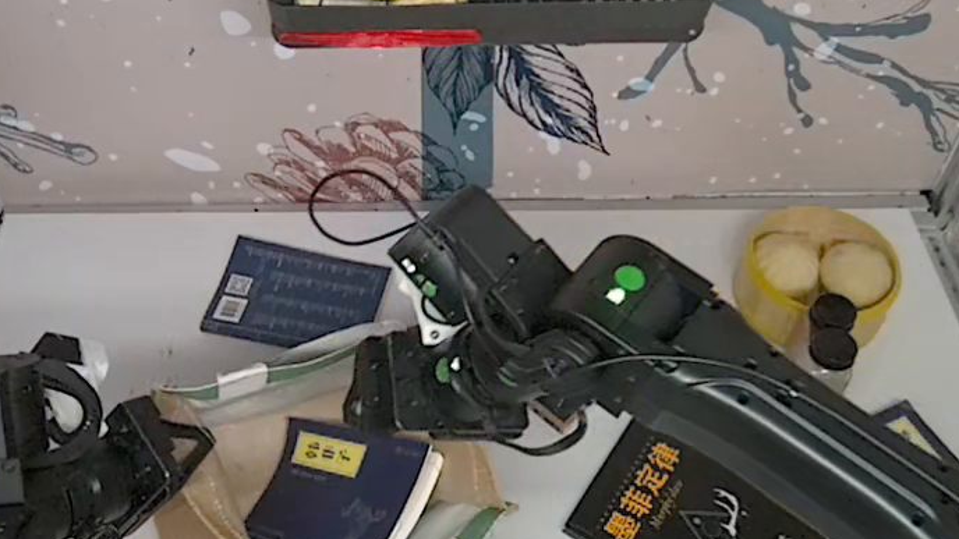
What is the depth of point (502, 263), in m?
0.56
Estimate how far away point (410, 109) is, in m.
1.18
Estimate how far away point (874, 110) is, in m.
1.18
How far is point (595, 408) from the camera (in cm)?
52.6
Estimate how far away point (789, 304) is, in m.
1.06
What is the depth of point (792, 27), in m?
1.10
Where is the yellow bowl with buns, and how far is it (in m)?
(796, 258), 1.093 m
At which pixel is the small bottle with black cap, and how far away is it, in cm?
(832, 348), 97.8 cm
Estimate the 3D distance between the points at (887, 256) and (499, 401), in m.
0.67
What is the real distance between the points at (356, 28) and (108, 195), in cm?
49.2
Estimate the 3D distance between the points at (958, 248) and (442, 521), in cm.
80.0
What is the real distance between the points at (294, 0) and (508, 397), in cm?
48.4
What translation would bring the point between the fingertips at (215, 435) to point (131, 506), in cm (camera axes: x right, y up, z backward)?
-3.9, -3.5, 9.4
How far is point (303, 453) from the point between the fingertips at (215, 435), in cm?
18.5
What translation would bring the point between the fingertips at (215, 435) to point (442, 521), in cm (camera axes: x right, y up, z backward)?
17.8, -8.3, -6.8
